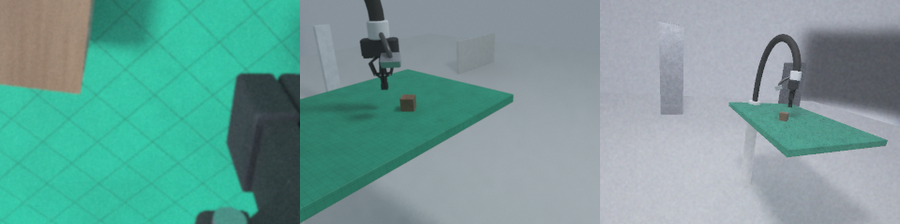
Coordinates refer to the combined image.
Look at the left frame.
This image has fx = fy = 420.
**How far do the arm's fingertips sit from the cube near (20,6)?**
Approx. 3 inches

